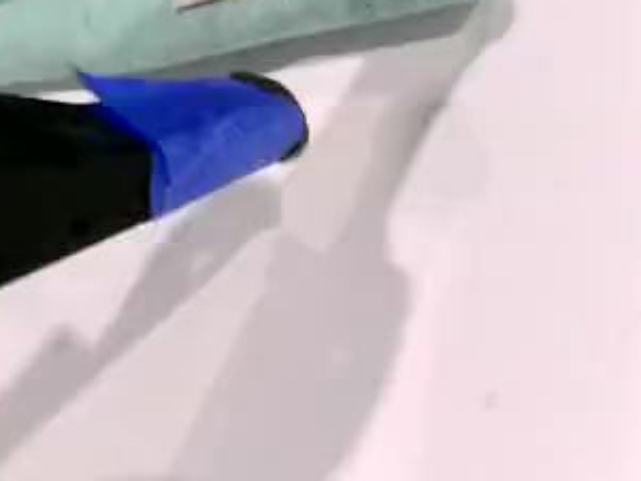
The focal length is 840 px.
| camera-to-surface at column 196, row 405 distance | 10.2cm |
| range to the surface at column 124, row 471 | 10.5cm |
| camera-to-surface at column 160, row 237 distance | 11.0cm |
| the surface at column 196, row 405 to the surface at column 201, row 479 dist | 0.9cm |
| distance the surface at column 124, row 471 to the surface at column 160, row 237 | 2.9cm |
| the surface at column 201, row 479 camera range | 9.9cm |
